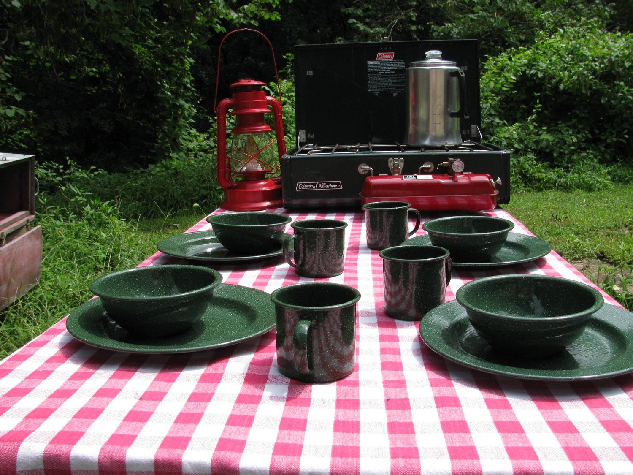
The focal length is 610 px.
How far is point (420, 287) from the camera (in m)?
1.06
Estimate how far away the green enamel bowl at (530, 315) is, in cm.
88.8
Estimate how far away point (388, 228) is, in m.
1.58
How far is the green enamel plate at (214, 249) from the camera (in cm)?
157.0
